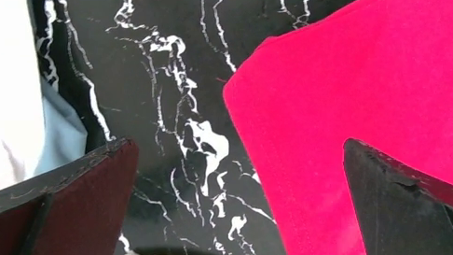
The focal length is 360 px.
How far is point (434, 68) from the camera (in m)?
0.199
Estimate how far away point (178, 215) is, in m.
0.287
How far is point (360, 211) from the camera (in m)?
0.131
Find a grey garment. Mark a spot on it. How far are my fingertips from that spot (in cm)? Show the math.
Where the fingertips would meet: pixel (239, 148), depth ≈ 14.9 cm
Grey garment: pixel (66, 133), depth ≈ 30.2 cm
Ahead = object depth - fingertip depth = 30.2 - 14.9 = 15.3 cm
Right of the fingertips ≈ -14.7 cm
Down from the fingertips ≈ 0.7 cm
Straight-line distance = sqrt(ahead^2 + right^2 + down^2) = sqrt(15.3^2 + (-14.7)^2 + 0.7^2) = 21.2 cm
